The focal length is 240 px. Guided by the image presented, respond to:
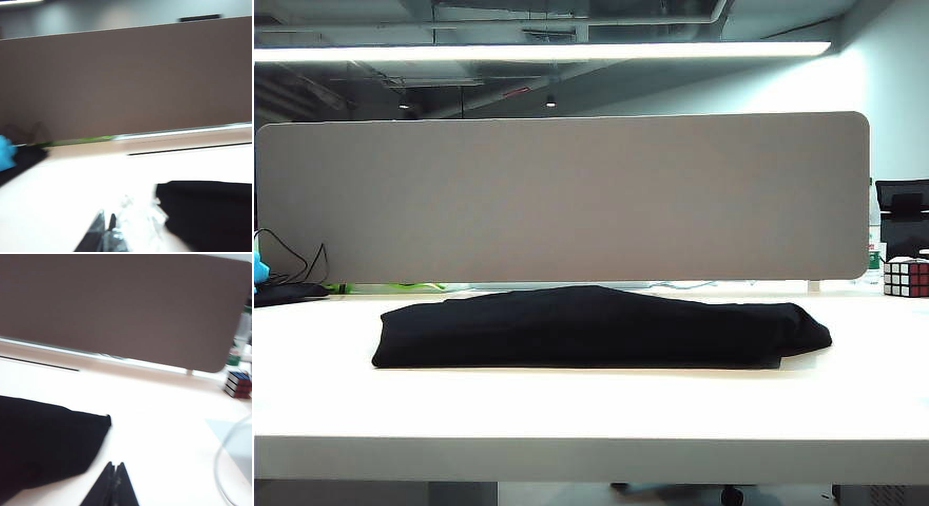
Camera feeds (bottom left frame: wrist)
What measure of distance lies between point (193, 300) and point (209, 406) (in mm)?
300

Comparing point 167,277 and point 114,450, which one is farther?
point 167,277

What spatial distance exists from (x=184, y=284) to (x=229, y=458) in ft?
1.526

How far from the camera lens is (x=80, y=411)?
44.2cm

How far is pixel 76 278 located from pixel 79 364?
9.58 inches

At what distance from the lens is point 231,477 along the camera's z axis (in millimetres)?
354

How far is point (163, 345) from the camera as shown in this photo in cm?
72.2

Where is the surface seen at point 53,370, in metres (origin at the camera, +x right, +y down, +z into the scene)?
(-0.191, -0.024, 0.643)

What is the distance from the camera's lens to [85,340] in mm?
763

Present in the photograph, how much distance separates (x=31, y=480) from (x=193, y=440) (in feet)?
0.897

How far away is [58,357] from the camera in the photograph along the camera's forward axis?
743 millimetres

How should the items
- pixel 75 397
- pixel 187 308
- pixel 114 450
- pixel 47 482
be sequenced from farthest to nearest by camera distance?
pixel 187 308 → pixel 75 397 → pixel 114 450 → pixel 47 482

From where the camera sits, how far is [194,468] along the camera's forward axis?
364mm

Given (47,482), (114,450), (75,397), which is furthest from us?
(75,397)

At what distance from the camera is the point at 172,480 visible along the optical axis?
33.6 cm

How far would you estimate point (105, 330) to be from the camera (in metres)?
0.736

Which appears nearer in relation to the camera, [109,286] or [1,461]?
[1,461]

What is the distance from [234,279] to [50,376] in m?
0.539

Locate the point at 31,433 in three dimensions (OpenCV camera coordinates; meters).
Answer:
(-0.142, 0.080, 0.371)

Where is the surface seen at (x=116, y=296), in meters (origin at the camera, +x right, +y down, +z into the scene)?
(-0.026, -0.239, 0.688)

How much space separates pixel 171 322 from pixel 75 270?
0.309m

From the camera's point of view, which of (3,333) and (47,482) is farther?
(3,333)

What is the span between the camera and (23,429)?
377 millimetres
